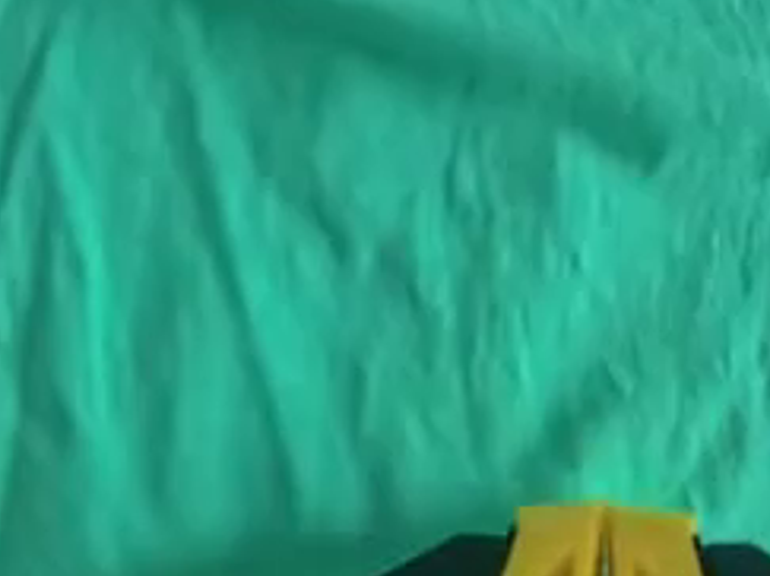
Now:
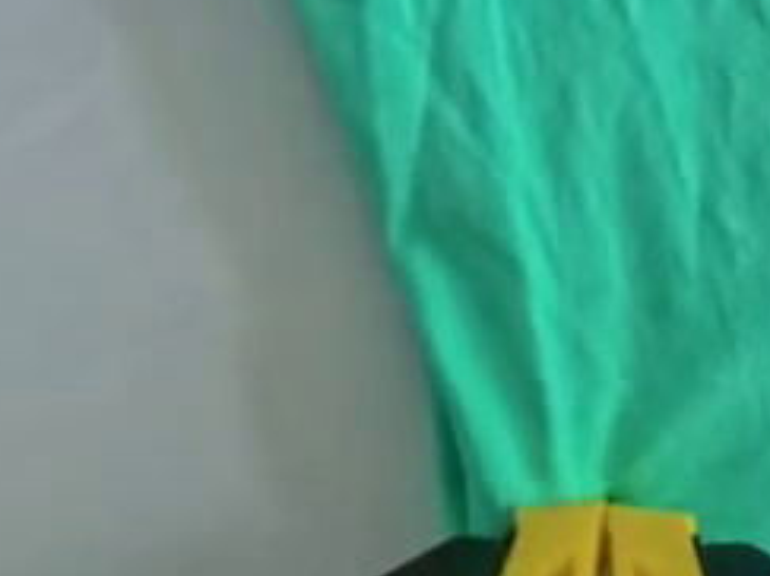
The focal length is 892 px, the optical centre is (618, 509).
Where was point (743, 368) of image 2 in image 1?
out of view
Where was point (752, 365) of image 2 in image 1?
out of view
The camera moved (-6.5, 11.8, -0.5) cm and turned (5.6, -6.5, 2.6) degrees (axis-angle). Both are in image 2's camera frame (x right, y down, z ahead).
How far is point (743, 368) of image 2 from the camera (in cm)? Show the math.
Same point in image 1: out of view, so can't triangulate
Estimated depth ≈ 21.7 cm
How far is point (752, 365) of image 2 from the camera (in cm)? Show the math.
Same point in image 1: out of view, so can't triangulate
Estimated depth ≈ 21.8 cm
